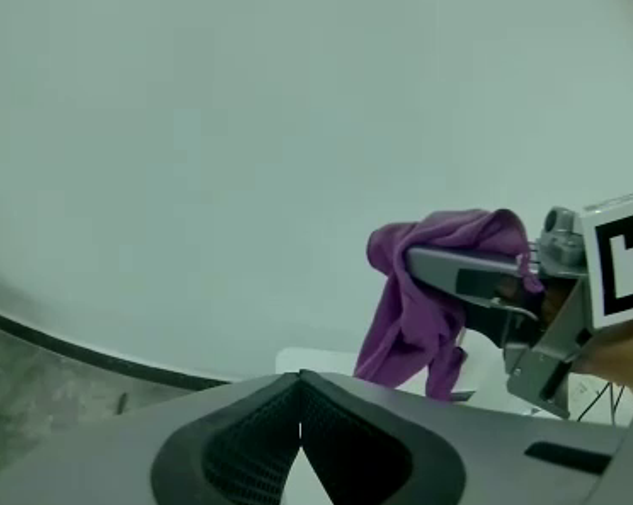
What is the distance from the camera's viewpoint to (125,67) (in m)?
0.413

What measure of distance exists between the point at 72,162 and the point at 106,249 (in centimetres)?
25.5

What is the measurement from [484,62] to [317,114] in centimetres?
50.7

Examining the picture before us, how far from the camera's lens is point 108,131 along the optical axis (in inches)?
18.39

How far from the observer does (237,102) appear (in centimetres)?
50.9

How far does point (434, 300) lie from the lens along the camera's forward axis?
18.4cm

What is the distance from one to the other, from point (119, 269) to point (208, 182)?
1.249 ft

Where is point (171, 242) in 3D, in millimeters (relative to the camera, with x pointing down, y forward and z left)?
(-26, 619, 384)

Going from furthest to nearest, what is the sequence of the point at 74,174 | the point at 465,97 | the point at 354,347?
the point at 354,347 > the point at 465,97 > the point at 74,174

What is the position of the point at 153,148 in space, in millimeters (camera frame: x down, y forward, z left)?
(-246, 512, 380)

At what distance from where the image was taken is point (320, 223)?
672 mm

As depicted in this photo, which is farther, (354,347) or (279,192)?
(354,347)

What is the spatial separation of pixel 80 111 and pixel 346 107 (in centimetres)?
65.1

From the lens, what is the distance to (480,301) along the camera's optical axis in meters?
0.152

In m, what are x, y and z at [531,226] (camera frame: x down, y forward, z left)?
(-0.087, 0.812, -0.795)

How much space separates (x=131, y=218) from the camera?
57.1 cm

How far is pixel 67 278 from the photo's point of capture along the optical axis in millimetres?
596

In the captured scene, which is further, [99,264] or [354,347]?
[354,347]

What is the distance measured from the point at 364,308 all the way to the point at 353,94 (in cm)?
61.9

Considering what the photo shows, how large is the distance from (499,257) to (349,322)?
2.371 ft

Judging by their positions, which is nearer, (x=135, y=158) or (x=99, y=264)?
(x=135, y=158)

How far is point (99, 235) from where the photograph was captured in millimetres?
569

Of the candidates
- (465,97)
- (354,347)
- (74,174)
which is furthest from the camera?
(354,347)
